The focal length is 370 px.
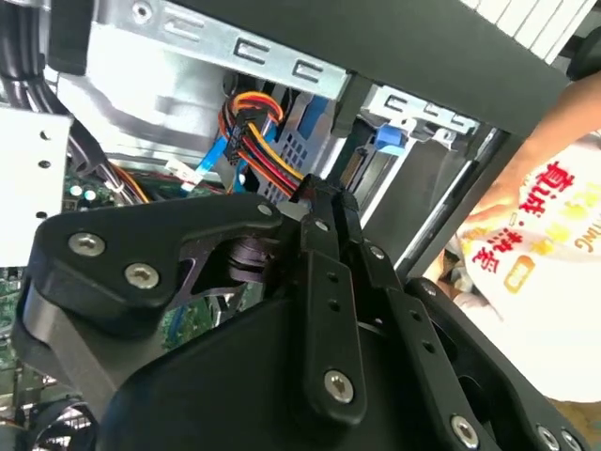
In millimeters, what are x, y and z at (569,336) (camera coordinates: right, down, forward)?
(454, 190, 618)

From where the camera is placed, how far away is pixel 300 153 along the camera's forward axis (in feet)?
0.699

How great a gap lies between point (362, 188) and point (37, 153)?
0.146 metres

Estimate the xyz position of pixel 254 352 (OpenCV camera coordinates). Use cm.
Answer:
(-0.8, 2.4, 7.0)

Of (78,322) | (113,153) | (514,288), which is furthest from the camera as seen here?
(514,288)

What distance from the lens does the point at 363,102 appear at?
0.149m

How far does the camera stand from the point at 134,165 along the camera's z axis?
303mm

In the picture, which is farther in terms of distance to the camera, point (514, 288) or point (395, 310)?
point (514, 288)

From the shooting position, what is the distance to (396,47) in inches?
5.36

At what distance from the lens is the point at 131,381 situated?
57mm

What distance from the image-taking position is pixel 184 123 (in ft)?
0.978

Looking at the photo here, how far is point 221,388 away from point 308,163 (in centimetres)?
15.8

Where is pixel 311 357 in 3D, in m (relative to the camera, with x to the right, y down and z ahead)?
(0.002, 0.024, 0.066)

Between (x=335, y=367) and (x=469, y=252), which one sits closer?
(x=335, y=367)

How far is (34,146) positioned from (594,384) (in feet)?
2.725

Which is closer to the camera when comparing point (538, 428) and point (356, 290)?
point (538, 428)

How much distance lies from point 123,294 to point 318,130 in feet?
0.509

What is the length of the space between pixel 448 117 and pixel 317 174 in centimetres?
6.9

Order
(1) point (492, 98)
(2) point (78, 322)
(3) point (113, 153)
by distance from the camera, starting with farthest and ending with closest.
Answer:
(3) point (113, 153), (1) point (492, 98), (2) point (78, 322)

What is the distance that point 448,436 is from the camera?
0.205 ft

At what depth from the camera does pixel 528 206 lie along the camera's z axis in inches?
26.40

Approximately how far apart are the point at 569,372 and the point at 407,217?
610 millimetres

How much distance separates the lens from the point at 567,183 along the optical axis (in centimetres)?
62.6
